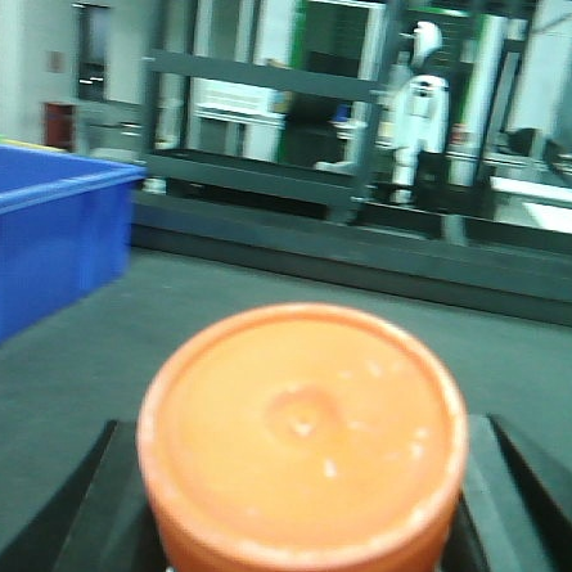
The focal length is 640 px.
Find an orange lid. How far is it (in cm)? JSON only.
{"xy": [302, 427], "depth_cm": 9.0}
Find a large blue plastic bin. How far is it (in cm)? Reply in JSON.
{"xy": [3, 234], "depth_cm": 67.9}
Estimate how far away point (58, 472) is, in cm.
52.2
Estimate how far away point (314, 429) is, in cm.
8.9
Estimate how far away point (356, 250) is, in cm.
106.9
